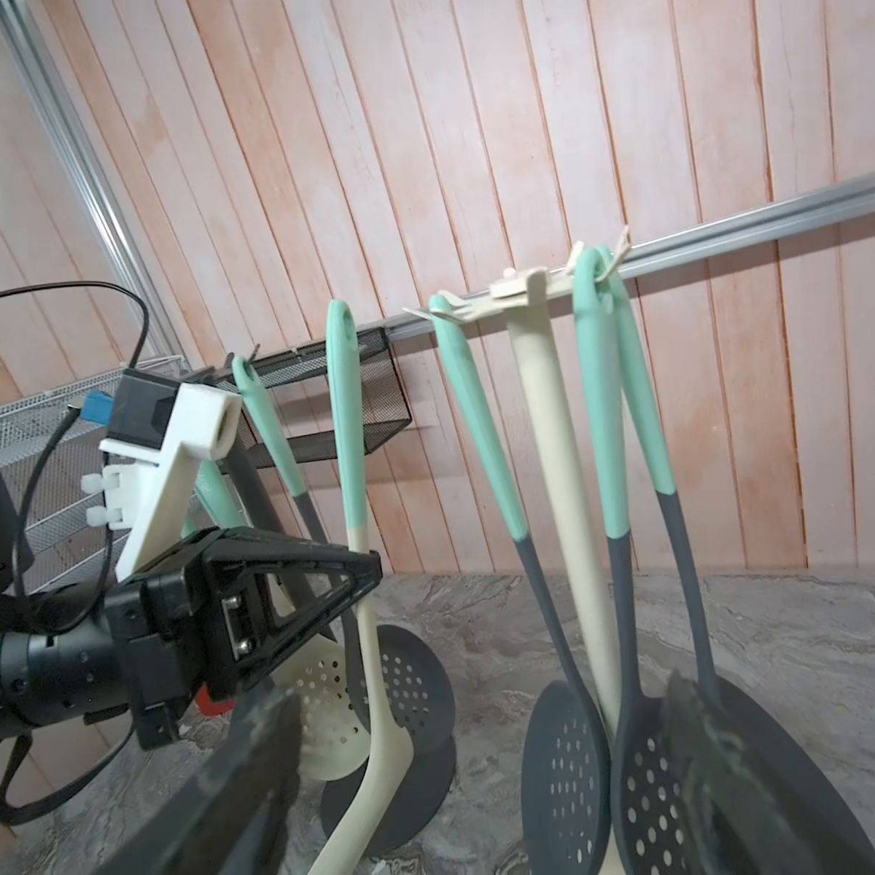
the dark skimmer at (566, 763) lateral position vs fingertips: Right: 4.8 cm.
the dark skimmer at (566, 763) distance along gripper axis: 12.7 cm.
